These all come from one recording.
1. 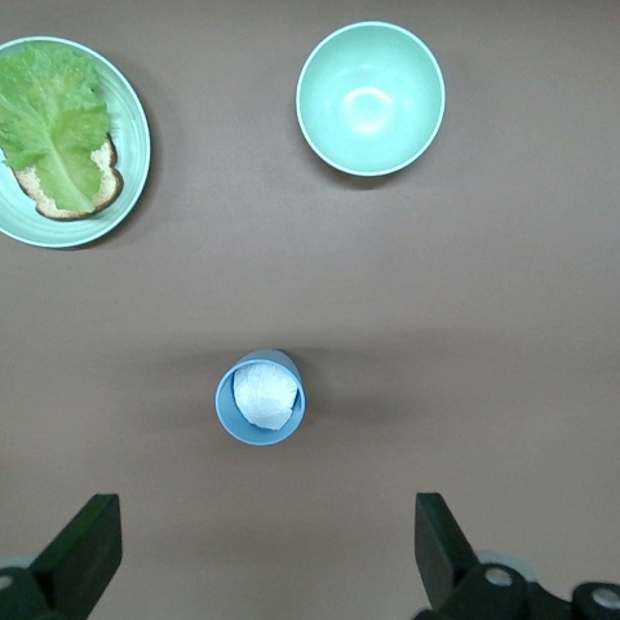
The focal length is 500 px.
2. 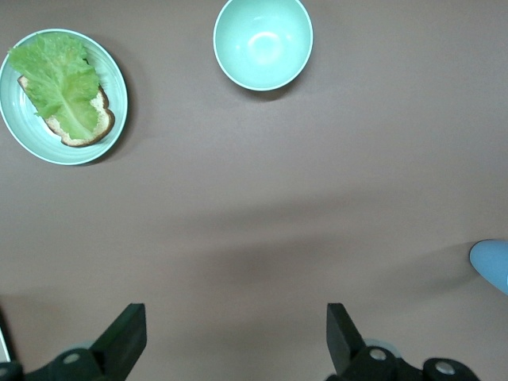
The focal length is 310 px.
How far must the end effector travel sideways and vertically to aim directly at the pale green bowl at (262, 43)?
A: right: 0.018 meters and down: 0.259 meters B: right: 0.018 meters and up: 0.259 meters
B: right: 0.018 meters and up: 0.259 meters
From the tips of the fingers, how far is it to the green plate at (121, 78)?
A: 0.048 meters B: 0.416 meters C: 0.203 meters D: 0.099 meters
B: 0.416 meters
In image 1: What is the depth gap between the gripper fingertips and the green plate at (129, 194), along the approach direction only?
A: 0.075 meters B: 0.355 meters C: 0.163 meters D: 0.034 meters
B: 0.355 meters
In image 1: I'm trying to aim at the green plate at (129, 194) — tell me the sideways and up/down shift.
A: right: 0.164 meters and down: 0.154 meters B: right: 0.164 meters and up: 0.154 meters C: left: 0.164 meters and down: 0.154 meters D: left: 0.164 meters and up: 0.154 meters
D: left: 0.164 meters and up: 0.154 meters
